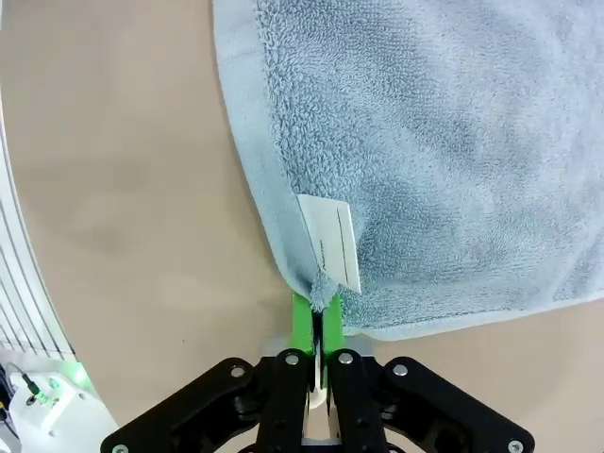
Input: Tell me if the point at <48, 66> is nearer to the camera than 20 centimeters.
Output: yep
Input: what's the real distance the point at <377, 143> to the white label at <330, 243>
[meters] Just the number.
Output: 0.043
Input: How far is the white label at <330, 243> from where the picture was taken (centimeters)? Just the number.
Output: 13.4
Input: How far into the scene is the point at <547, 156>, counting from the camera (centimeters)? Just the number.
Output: 12.5
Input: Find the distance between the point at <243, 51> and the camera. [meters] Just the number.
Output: 0.115
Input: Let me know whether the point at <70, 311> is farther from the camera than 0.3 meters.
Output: nope
